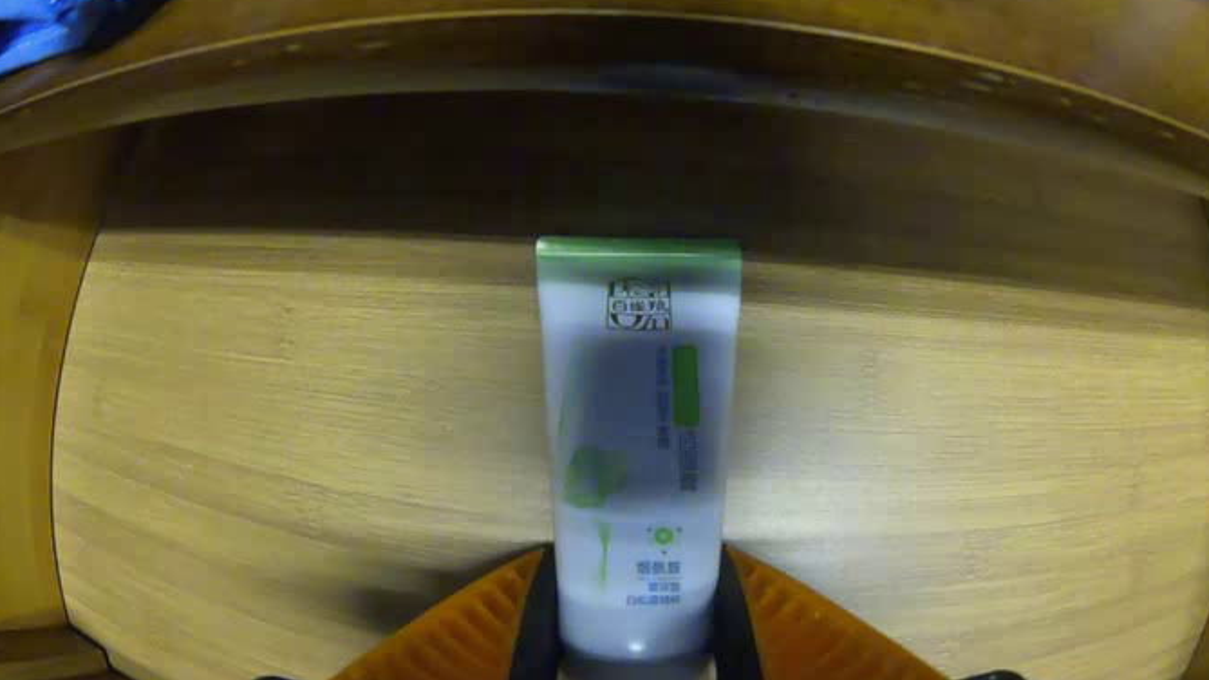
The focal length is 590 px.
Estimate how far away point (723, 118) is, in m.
0.17
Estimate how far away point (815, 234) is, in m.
0.16
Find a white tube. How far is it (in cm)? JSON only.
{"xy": [637, 433], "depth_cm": 11.4}
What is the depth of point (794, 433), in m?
0.15
